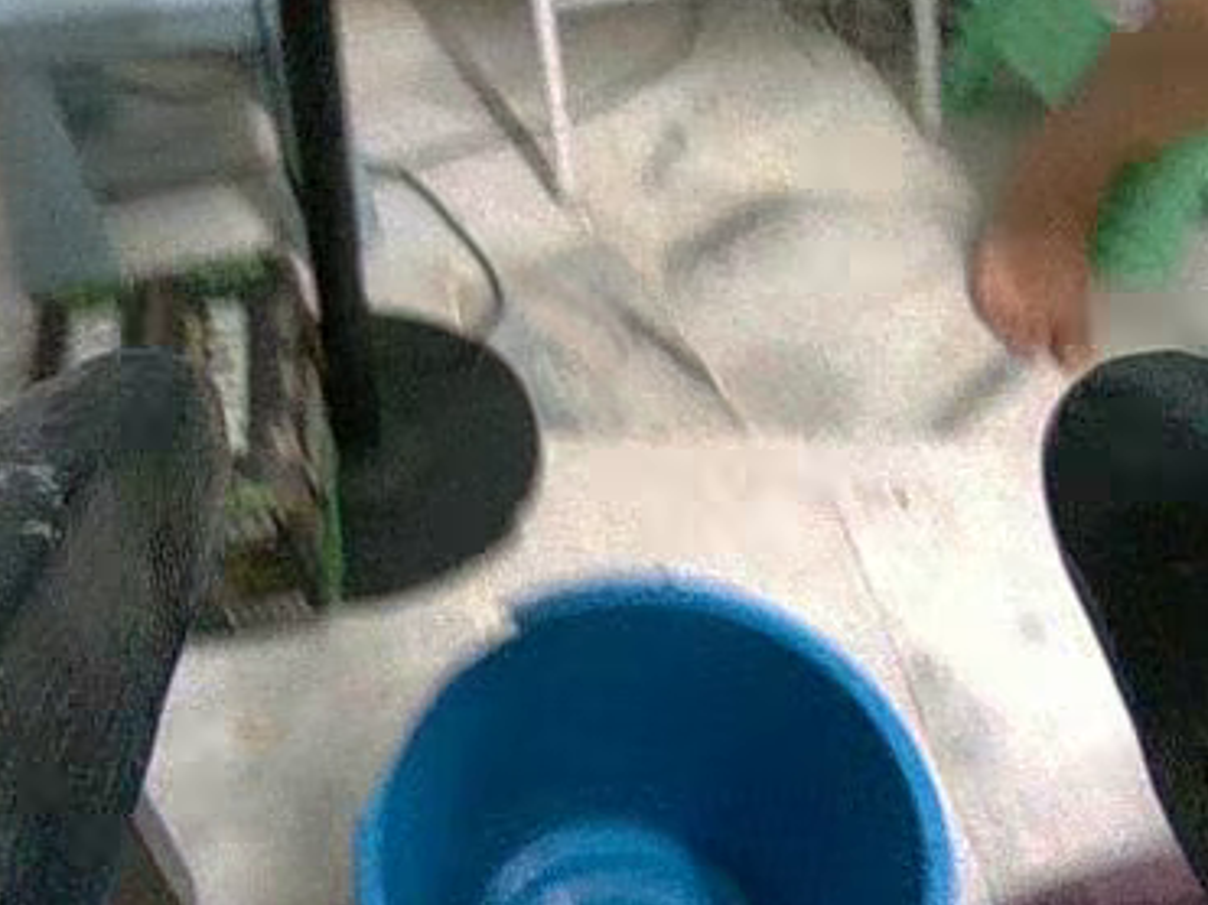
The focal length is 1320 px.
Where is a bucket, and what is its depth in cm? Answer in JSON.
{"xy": [656, 890], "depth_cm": 81.3}
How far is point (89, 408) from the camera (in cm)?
8.1
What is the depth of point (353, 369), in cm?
94.7
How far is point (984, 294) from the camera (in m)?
1.175
